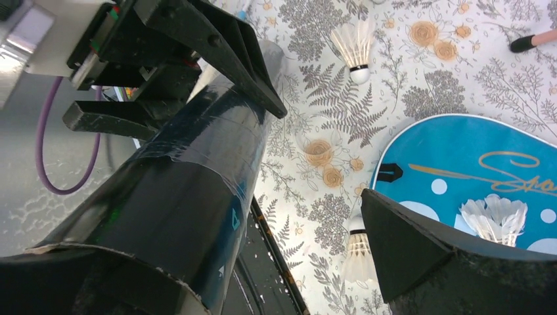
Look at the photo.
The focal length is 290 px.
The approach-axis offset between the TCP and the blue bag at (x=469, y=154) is 0.17 m.
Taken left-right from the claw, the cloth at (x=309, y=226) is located 0.04 m right.
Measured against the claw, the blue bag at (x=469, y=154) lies right.
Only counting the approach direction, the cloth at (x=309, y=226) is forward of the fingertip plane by 0.11 m.
